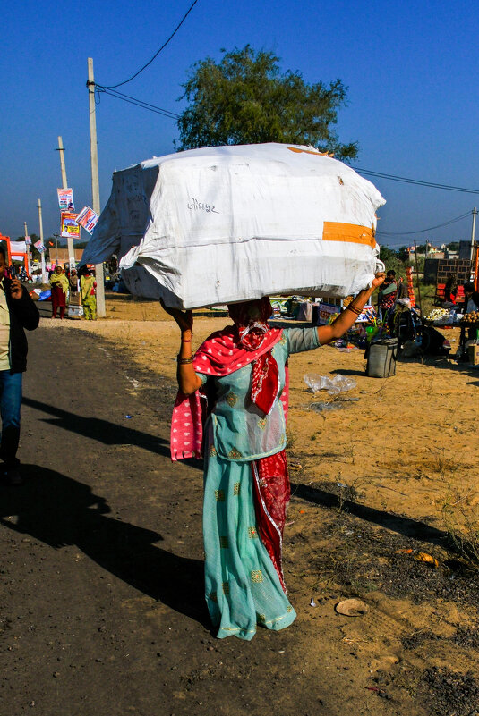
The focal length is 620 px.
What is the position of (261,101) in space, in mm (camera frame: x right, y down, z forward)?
(938, -10772, 25953)

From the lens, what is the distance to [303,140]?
26406mm

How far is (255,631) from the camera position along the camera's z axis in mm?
3258

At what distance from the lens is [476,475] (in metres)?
5.83

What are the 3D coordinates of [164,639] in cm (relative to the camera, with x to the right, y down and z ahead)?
(-40, 149, 327)

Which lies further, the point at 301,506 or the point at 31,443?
the point at 31,443

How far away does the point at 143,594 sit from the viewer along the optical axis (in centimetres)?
373

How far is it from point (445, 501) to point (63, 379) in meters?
7.22

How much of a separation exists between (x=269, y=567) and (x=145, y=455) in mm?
3498

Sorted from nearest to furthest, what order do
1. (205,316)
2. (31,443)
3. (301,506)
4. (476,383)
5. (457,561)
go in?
(457,561), (301,506), (31,443), (476,383), (205,316)

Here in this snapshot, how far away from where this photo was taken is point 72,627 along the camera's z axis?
3.39 m

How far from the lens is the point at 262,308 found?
10.3ft

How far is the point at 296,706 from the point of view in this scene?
2.78 metres

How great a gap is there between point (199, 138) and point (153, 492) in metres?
23.1

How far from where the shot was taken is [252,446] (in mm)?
3197

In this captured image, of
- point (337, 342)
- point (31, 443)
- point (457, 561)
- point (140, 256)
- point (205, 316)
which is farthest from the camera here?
point (205, 316)

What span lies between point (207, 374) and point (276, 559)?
1.05 m

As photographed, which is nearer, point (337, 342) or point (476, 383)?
point (476, 383)

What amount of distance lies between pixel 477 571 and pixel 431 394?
583 cm

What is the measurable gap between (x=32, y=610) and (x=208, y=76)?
25877 millimetres

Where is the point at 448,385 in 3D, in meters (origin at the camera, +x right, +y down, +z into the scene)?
(3.44, 0.46, 10.22)

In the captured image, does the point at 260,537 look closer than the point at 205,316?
Yes

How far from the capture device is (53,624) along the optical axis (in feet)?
11.2
